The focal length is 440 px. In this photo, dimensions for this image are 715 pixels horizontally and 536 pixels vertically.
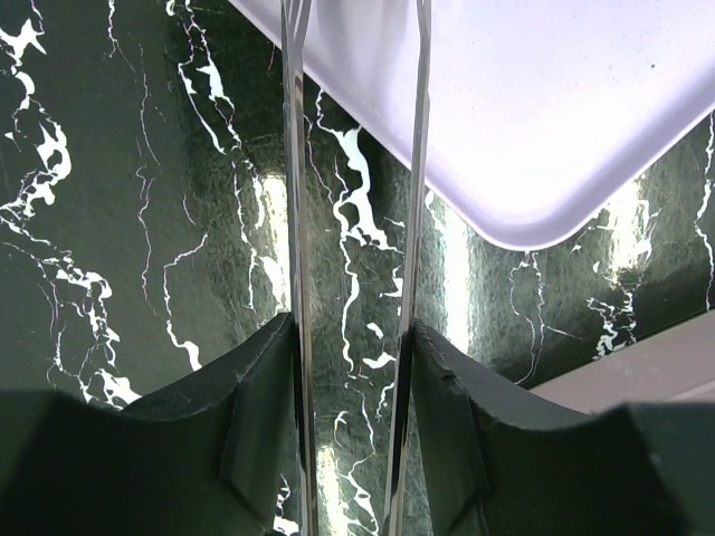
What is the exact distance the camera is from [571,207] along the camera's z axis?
0.211m

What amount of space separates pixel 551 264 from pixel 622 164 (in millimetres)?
58

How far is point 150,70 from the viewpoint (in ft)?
0.664

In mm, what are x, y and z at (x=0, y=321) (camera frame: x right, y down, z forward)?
(-211, 29, 253)

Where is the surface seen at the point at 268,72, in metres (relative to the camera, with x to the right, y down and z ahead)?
(-0.042, -0.093, 0.201)

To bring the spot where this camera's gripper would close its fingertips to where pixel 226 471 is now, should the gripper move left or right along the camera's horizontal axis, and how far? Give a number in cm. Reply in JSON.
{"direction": "left", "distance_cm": 2.0}

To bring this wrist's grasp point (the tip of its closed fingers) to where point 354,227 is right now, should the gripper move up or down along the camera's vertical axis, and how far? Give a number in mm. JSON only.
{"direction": "up", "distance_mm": 43}

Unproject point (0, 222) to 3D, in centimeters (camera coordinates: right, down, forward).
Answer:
(-19.3, -2.6, 23.1)

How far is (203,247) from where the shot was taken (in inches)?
9.16

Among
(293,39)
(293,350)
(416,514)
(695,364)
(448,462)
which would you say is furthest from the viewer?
(416,514)

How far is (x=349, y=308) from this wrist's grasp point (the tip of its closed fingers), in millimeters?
94

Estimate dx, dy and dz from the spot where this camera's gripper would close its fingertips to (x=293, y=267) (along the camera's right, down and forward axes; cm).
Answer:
(-3.4, -2.2, 8.7)

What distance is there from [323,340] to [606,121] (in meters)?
0.181

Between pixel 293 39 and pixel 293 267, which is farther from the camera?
pixel 293 267

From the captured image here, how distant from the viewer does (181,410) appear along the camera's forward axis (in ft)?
0.229

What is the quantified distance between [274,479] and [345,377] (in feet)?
0.474

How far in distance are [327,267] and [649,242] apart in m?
0.168

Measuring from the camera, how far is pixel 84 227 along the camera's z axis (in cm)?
23.1

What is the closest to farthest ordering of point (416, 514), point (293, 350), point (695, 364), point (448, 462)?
1. point (448, 462)
2. point (293, 350)
3. point (695, 364)
4. point (416, 514)

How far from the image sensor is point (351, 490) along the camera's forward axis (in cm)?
29.1

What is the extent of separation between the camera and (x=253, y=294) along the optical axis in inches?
9.51

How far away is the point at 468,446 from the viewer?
7.5 centimetres

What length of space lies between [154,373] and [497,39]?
0.258m

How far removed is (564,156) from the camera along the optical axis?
0.679 ft

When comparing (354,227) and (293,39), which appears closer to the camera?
(293,39)

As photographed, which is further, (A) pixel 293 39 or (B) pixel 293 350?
(A) pixel 293 39

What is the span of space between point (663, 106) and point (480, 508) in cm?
20.7
